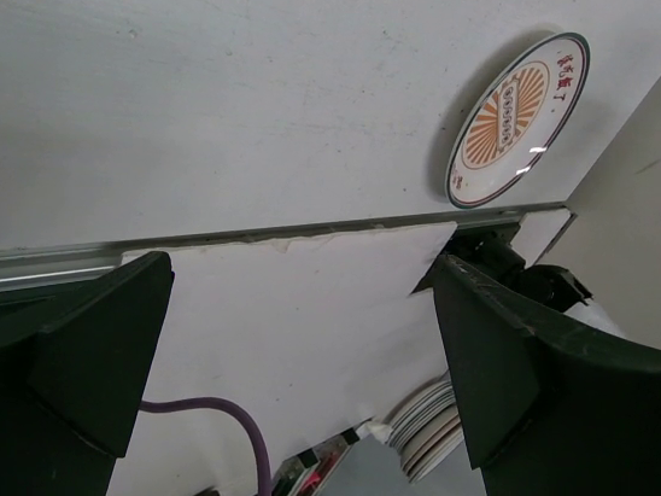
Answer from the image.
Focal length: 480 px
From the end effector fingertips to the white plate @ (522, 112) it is 444 mm.
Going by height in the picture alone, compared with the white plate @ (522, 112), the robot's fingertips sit lower.
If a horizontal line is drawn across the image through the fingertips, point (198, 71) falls above it.
